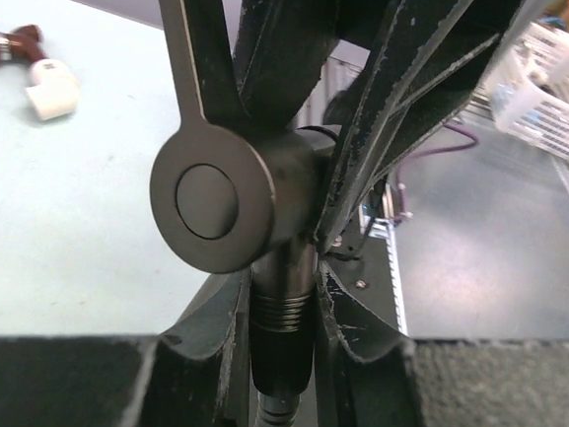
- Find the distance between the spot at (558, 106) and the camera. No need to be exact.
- About 64 centimetres
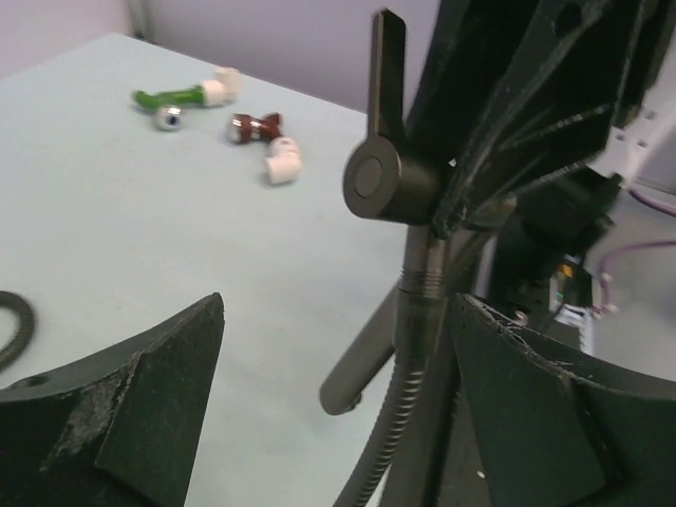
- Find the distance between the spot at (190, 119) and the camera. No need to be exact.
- About 61 centimetres
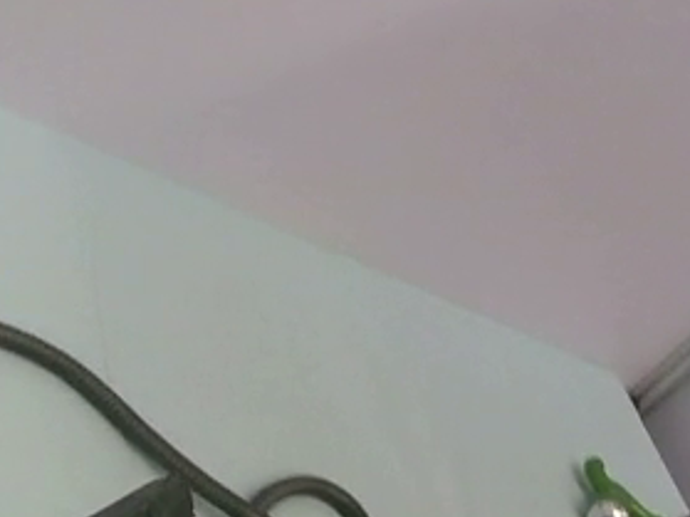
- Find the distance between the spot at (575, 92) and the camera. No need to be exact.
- About 87 centimetres
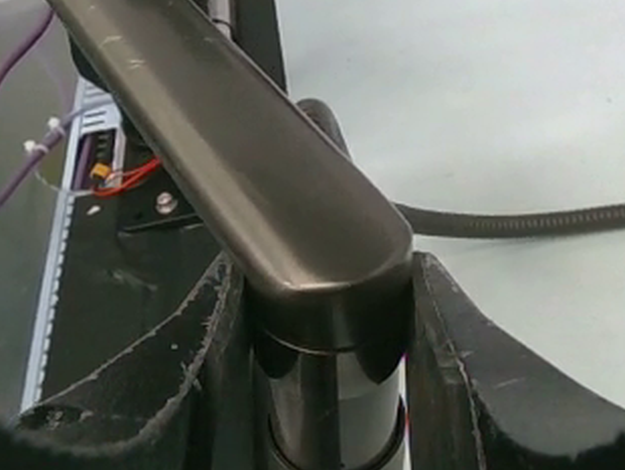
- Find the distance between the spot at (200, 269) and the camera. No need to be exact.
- About 48 centimetres
